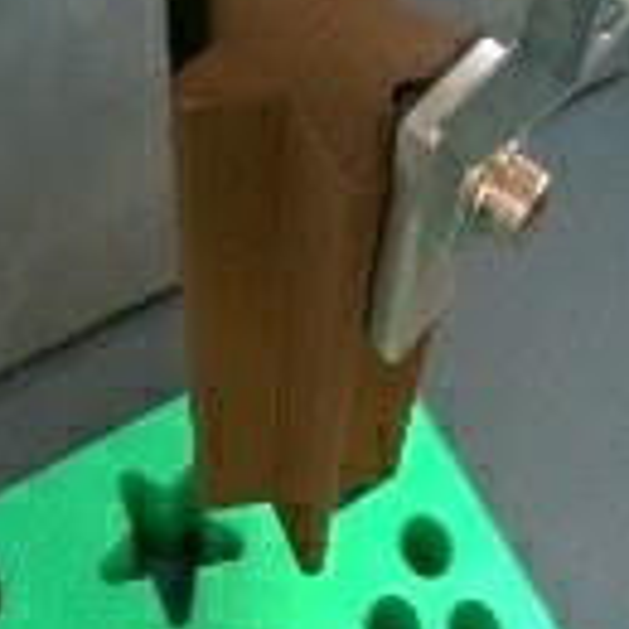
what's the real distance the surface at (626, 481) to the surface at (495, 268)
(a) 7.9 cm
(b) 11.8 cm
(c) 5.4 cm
b
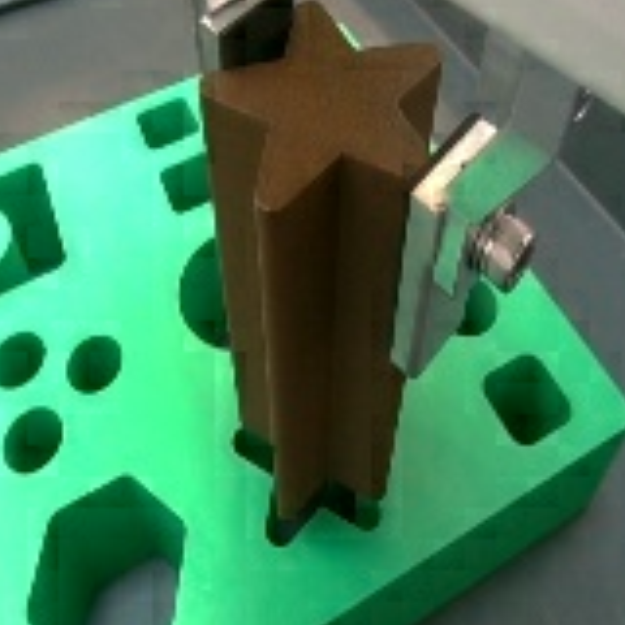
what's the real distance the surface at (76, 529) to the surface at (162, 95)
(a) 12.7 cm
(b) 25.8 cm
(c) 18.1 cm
c
